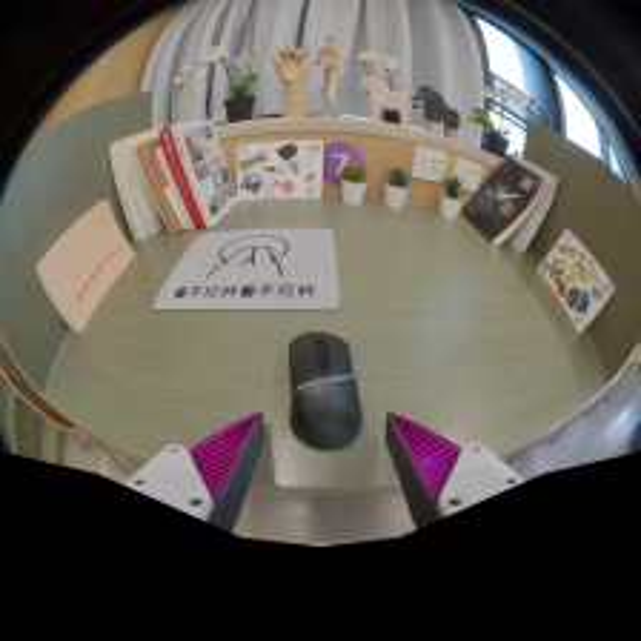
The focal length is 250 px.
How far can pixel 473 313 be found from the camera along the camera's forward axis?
30.0 centimetres

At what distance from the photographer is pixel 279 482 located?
166 millimetres

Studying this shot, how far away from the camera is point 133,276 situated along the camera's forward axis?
1.127ft

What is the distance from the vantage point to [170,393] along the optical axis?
0.211m

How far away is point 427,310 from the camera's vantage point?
300 mm

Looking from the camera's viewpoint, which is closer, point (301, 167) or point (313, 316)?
point (313, 316)

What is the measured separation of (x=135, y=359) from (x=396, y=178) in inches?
23.61

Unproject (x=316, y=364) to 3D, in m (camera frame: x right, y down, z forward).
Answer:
(-0.004, 0.037, 0.203)

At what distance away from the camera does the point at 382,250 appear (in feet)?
1.289

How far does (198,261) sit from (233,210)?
0.211 m

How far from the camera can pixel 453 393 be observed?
221 mm

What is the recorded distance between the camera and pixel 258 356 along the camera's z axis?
248 mm

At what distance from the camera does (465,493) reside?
0.061 m

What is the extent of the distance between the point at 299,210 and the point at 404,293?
0.305 metres

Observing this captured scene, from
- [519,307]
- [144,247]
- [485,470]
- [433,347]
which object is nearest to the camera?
[485,470]

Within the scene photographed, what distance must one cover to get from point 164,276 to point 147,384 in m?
0.199

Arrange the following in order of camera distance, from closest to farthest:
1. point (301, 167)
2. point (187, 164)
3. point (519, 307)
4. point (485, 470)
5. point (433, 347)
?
point (485, 470), point (433, 347), point (519, 307), point (187, 164), point (301, 167)

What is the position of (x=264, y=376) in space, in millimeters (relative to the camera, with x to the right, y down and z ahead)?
(-54, 54, 233)

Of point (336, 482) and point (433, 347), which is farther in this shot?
point (433, 347)

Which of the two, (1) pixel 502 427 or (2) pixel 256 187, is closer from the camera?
(1) pixel 502 427

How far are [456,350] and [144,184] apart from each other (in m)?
0.617

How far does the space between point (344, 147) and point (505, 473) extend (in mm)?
613

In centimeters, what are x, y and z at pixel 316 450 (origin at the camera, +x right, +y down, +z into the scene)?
(-0.4, 10.8, 18.6)
